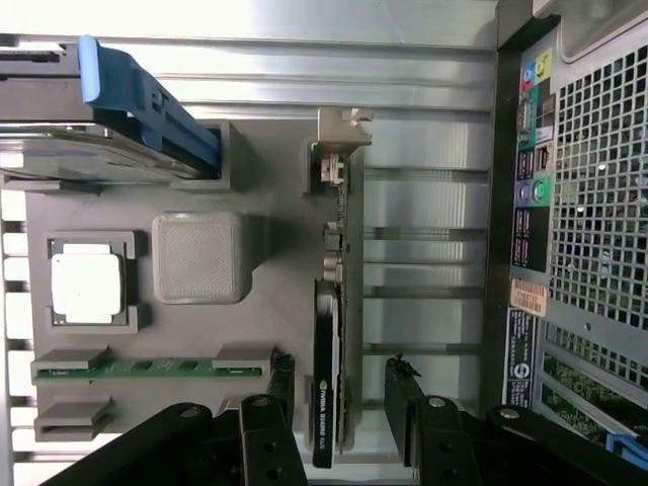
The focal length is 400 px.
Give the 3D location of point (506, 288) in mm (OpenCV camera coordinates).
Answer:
(118, 26, 255)

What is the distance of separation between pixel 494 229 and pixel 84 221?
0.862 ft

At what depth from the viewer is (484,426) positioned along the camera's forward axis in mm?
98

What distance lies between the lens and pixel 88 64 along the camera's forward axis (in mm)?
97

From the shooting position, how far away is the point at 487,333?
0.260 metres

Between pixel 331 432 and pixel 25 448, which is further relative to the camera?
pixel 25 448

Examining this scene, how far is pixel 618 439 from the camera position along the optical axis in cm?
15.5

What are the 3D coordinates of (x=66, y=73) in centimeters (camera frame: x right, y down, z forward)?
(-6.9, -4.7, 10.7)

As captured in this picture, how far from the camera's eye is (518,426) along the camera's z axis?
0.092m

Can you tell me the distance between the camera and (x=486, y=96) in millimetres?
261

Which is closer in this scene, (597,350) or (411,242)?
(597,350)

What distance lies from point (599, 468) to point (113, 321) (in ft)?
0.829

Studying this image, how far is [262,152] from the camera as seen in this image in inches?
10.13

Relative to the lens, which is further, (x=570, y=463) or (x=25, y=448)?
(x=25, y=448)

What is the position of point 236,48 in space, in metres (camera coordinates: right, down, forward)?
(-0.056, -0.130, 0.257)

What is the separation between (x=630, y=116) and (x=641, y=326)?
8.5 centimetres

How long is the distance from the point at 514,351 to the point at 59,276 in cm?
29.2

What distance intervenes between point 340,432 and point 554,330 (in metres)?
0.146

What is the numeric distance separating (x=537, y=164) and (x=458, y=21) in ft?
0.359

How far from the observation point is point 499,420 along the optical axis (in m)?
0.096

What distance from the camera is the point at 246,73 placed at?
25.8cm

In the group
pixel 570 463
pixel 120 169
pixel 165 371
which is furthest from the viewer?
pixel 165 371

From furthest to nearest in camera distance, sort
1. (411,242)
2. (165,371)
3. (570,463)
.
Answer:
1. (411,242)
2. (165,371)
3. (570,463)
